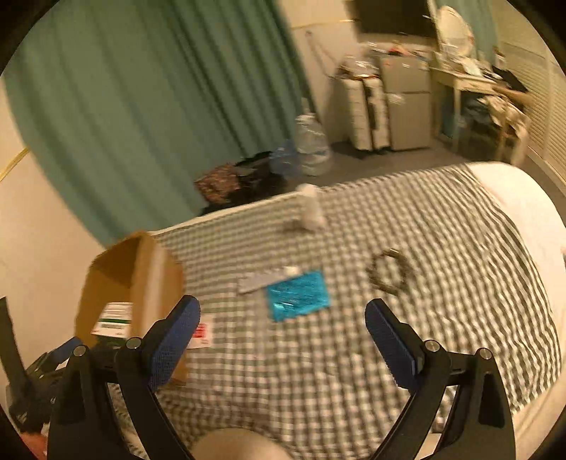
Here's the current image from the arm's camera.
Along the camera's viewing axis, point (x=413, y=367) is 6cm out.
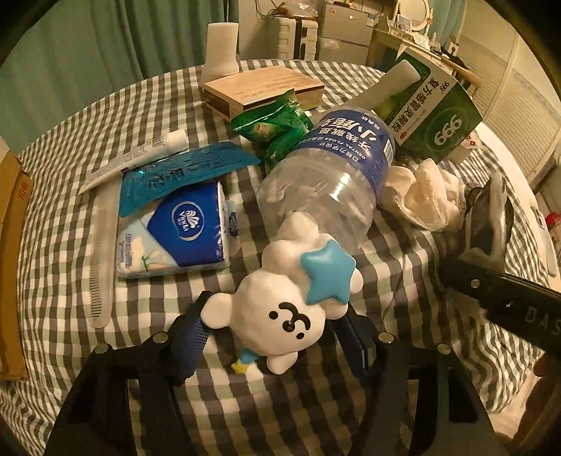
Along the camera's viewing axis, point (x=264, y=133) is 14cm out.
